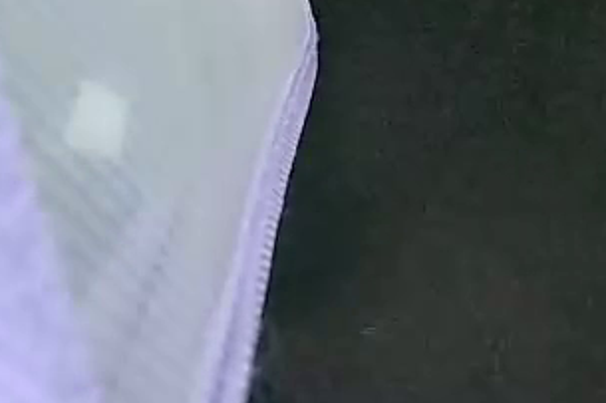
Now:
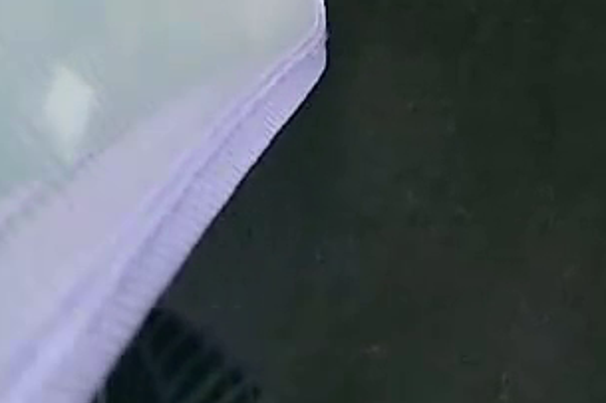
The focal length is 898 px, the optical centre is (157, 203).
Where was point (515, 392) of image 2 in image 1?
[509, 372]
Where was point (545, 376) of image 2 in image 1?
[538, 356]
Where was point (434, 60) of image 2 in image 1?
[427, 47]
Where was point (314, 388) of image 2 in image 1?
[313, 370]
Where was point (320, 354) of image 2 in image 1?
[318, 336]
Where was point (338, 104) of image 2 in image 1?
[334, 90]
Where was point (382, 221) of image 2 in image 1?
[378, 205]
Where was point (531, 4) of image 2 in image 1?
out of view
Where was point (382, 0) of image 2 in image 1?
out of view
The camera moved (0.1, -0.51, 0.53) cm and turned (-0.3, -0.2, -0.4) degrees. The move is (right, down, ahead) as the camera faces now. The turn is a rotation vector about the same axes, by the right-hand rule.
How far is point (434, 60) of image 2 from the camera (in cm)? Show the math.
Match in image 1: (427, 47)
Lens distortion: small
Corrected for the turn = (427, 47) rotated by (0.3, 0.2, 0.4) degrees = (432, 44)
Parallax in y = 44 - 60 = -16 px
Pixels from centre = 44 - 203 = -159 px
Depth = (focal length * move down - pixels from centre * move ahead) / parallax = (898 * (-0.51) - (-159) * 0.53) / (-16) = (-457.98 - (-84.27)) / (-16) = -373.71 / (-16) = 23.4 cm
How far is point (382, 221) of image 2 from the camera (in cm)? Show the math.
Match in image 1: (378, 205)
Lens distortion: small
Corrected for the turn = (378, 205) rotated by (0.3, 0.2, 0.4) degrees = (381, 202)
Parallax in y = 202 - 221 = -19 px
Pixels from centre = 202 - 203 = -1 px
Depth = (focal length * move down - pixels from centre * move ahead) / parallax = (898 * (-0.51) - (-1) * 0.53) / (-19) = (-457.98 - (-0.53)) / (-19) = -457.45 / (-19) = 24.1 cm
